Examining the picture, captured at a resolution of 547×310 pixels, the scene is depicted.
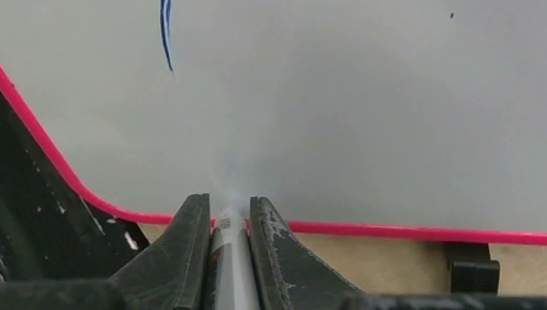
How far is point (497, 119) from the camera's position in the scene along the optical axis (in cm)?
13.6

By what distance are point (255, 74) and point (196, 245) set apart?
0.175 feet

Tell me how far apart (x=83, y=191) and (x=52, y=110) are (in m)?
0.041

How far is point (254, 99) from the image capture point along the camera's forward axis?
0.146 m

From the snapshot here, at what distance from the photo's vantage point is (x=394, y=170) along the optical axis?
0.156m

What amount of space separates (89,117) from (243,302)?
0.099 m

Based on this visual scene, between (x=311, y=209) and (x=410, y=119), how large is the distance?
0.171ft

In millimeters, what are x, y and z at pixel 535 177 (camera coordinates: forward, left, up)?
(149, -70, -6)

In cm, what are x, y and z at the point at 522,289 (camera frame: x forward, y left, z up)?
(18.6, -8.3, -4.5)

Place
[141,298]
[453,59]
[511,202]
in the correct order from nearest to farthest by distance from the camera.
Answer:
[141,298] → [453,59] → [511,202]

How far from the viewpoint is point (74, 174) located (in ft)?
0.612

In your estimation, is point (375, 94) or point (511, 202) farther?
point (511, 202)

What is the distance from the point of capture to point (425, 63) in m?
0.127

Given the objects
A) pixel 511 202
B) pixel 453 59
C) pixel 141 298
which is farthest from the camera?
pixel 511 202

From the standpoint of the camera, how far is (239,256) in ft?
0.358

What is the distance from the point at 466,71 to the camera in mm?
127

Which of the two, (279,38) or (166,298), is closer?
(166,298)

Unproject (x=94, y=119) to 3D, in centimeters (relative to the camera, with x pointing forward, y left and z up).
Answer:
(16.3, 5.6, 1.1)

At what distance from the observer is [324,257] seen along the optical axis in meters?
0.199

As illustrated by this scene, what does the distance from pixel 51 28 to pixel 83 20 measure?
0.011 m

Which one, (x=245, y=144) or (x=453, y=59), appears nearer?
(x=453, y=59)

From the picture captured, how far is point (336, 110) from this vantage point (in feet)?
0.472
